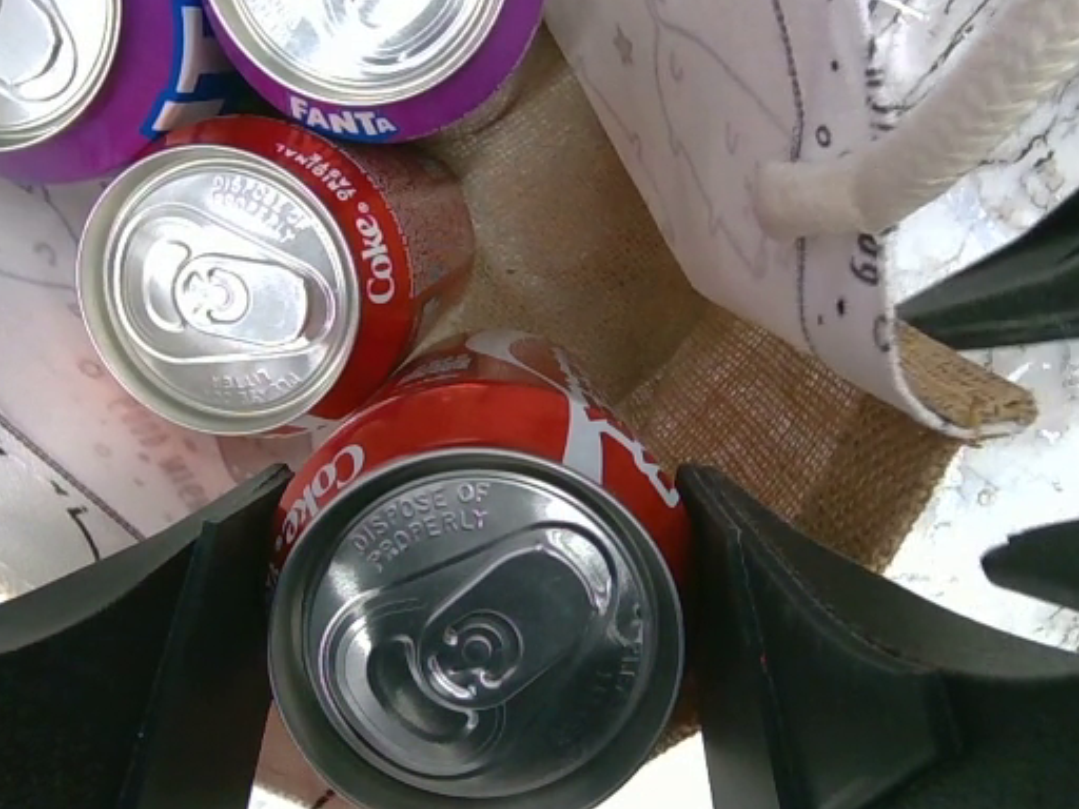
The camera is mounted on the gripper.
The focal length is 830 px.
The red Coca-Cola can at (266, 264) and the red cola can at (477, 612) sit about 3 inches from each other.
